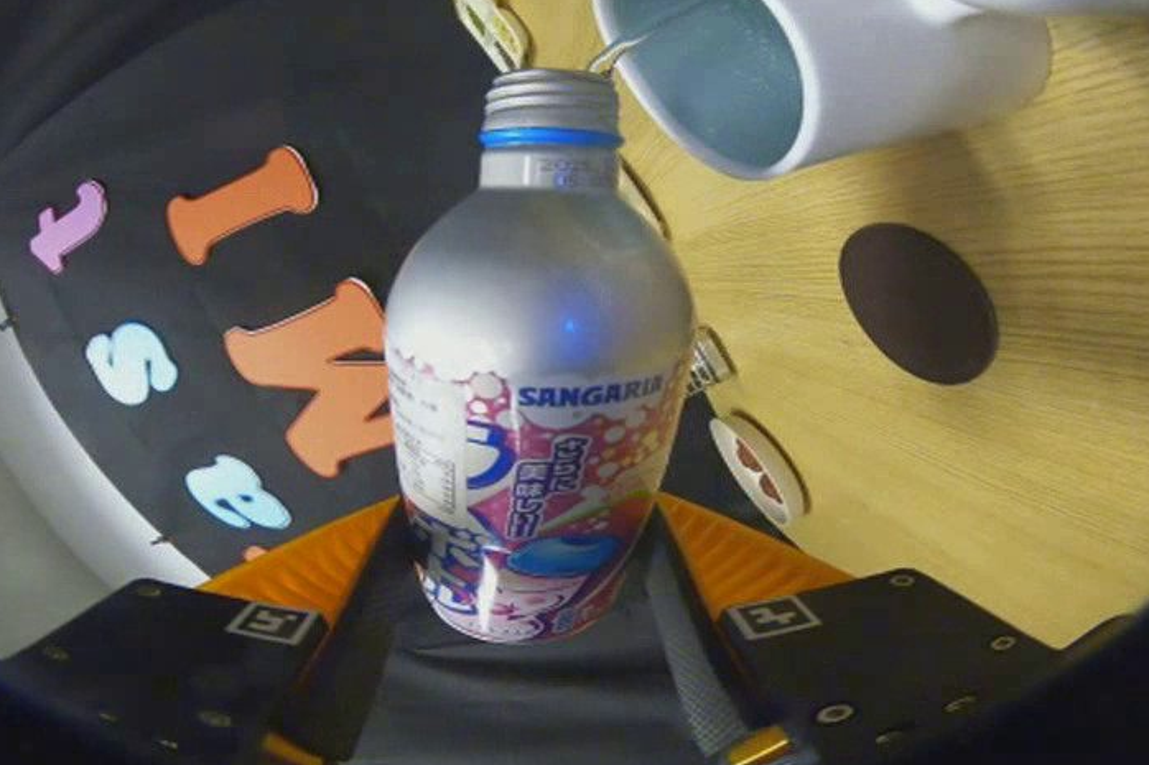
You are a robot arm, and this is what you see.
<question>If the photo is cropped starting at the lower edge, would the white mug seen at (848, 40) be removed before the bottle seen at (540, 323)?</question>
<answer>No.</answer>
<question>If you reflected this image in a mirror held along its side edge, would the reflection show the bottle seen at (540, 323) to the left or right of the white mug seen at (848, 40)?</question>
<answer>Right.</answer>
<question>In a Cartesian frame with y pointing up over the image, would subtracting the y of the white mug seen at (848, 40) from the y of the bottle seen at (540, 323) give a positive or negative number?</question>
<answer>Negative.</answer>
